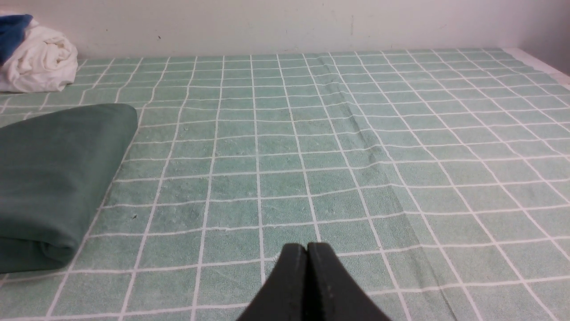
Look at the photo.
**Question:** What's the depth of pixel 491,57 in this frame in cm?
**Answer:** approximately 73.4 centimeters

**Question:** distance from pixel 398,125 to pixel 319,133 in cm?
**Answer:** approximately 10.3 centimeters

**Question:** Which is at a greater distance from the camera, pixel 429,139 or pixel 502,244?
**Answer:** pixel 429,139

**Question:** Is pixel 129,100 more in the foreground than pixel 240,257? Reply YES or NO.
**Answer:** NO

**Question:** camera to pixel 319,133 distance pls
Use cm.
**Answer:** approximately 49.3 centimeters

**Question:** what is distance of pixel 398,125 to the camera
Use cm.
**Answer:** approximately 50.9 centimeters

